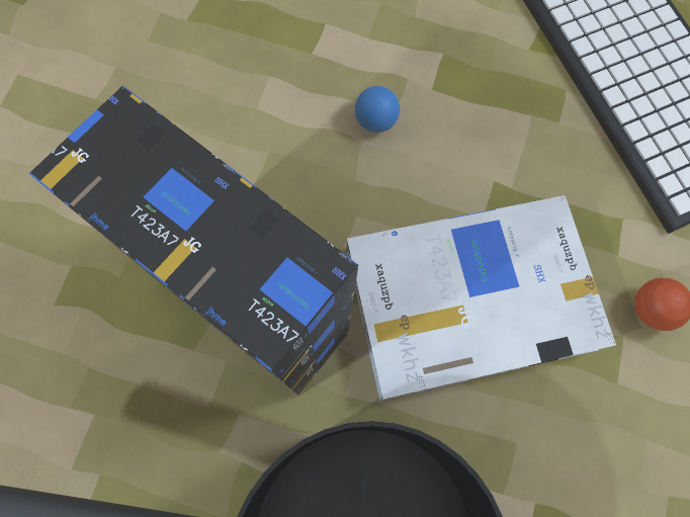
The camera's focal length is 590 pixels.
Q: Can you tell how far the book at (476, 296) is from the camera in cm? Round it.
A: 46 cm
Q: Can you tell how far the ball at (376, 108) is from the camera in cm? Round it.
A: 49 cm
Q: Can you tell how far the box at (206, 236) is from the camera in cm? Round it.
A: 28 cm
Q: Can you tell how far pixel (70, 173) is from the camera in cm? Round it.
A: 29 cm
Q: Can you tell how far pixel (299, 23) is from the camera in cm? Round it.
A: 56 cm
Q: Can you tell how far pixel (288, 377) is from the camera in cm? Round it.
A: 33 cm
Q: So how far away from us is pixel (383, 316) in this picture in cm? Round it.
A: 45 cm
